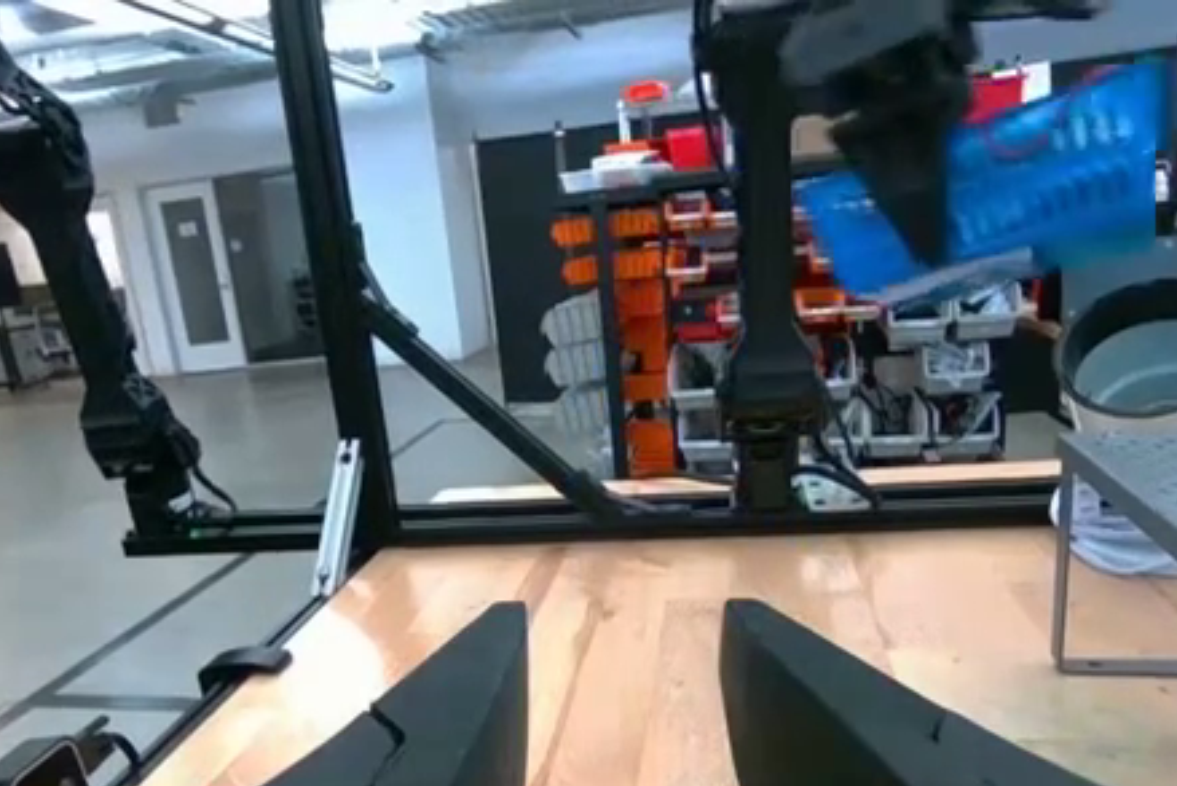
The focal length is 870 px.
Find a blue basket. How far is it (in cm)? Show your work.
Position in the image: (1055, 162)
Opposite edges: (979, 125), (1032, 272)
Size in pixels = sqrt((1032 - 979)**2 + (272 - 125)**2) = 156 px
Real size ~ 7.0 cm
Depth = focal length * real size / size in pixels = 870 * 7.0 / 156 = 39.0 cm
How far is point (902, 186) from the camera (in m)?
0.396
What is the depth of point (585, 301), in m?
2.752
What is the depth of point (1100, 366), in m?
0.603
